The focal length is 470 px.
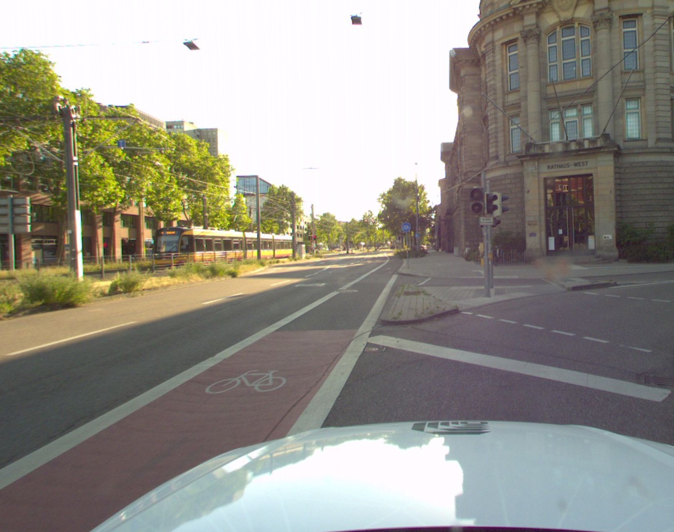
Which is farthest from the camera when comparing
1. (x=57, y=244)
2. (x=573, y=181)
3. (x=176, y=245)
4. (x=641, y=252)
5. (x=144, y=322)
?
(x=57, y=244)

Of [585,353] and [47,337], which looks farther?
[47,337]

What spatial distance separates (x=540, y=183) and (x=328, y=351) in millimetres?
25178

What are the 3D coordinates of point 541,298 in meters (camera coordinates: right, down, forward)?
(5.39, 0.87, 11.45)

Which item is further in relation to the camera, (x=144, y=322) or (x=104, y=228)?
(x=104, y=228)

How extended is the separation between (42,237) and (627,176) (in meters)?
63.3

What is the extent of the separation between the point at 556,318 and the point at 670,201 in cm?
2333

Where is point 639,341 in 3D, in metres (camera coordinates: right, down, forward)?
(4.68, 1.19, 6.43)

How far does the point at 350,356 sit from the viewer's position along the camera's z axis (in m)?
6.72

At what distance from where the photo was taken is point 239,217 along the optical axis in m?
66.1

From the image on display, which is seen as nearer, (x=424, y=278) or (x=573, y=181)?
(x=424, y=278)

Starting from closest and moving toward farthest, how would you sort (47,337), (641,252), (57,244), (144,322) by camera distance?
1. (47,337)
2. (144,322)
3. (641,252)
4. (57,244)

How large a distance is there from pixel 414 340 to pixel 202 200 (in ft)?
178

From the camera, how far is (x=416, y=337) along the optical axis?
7.62 meters

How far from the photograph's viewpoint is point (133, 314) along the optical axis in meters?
12.5

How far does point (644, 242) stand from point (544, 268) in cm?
645

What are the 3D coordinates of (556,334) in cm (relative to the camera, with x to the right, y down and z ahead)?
(365, 114, 719)

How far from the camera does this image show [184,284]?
65.5 ft

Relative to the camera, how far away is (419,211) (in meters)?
70.8

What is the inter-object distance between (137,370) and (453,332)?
4.59 metres

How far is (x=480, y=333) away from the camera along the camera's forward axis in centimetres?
768

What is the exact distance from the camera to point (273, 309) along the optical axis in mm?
12336

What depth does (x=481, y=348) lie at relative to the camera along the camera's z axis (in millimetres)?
6616
